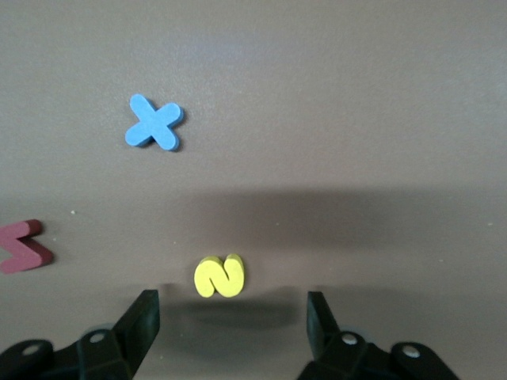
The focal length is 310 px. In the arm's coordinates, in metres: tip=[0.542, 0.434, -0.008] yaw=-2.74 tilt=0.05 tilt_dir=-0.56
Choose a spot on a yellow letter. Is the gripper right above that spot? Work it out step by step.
Yellow letter: at (214, 275)
Where the gripper would land: (235, 302)
Gap right in the image ≈ -0.009 m
Gap up in the image ≈ 0.020 m
Image right, in the arm's axes = (cos(yaw), sin(yaw)) = (cos(-2.74), sin(-2.74)) = (-0.920, -0.391)
Image up, in the arm's axes = (-sin(yaw), cos(yaw)) = (0.391, -0.920)
Move = gap right * image right + gap up * image up = -0.009 * (-0.920, -0.391) + 0.020 * (0.391, -0.920) = (0.016, -0.015) m
Target = tip + move = (0.542, 0.434) + (0.016, -0.015) = (0.558, 0.419) m
Length of the move = sqrt(0.016^2 + (-0.015)^2) = 0.022 m
Lined up (within 0.02 m)? 0.022 >= 0.02, so no
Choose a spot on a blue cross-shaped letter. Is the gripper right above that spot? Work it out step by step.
Blue cross-shaped letter: at (155, 124)
Where the gripper would land: (235, 302)
Gap right in the image ≈ -0.035 m
Gap up in the image ≈ 0.093 m
Image right, in the arm's axes = (cos(yaw), sin(yaw)) = (cos(-2.74), sin(-2.74)) = (-0.920, -0.391)
Image up, in the arm's axes = (-sin(yaw), cos(yaw)) = (0.391, -0.920)
Move = gap right * image right + gap up * image up = -0.035 * (-0.920, -0.391) + 0.093 * (0.391, -0.920) = (0.069, -0.072) m
Target = tip + move = (0.542, 0.434) + (0.069, -0.072) = (0.611, 0.362) m
Length of the move = sqrt(0.069^2 + (-0.072)^2) = 0.100 m
Lined up (within 0.02 m)? 0.100 >= 0.02, so no
